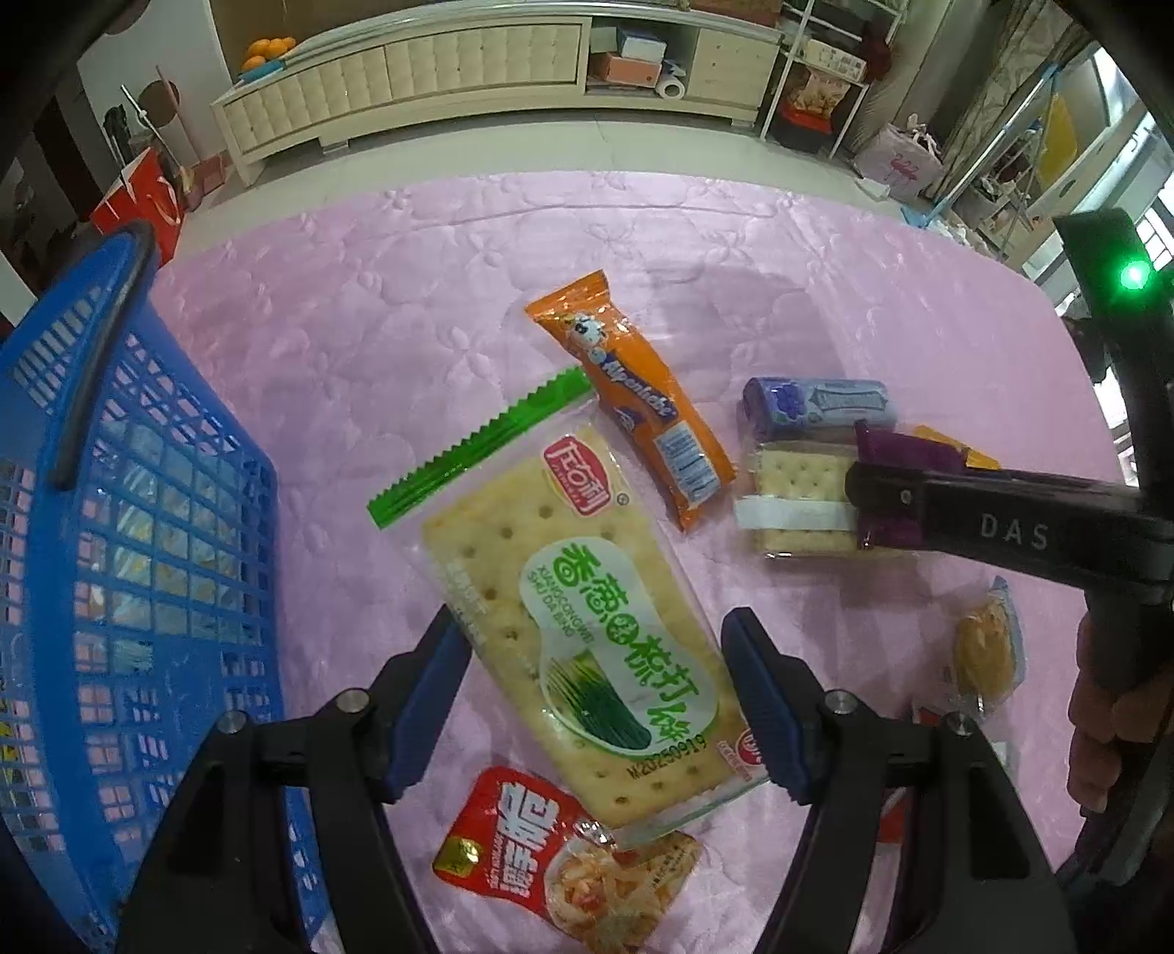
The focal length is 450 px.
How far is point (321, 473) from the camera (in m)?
0.169
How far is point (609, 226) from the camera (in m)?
0.229
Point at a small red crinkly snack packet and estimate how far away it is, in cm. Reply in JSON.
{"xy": [519, 842], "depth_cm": 12.6}
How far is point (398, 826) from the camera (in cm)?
12.5
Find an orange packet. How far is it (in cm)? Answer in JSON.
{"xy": [637, 389], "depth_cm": 16.2}
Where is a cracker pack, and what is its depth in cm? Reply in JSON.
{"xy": [556, 571], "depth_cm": 10.8}
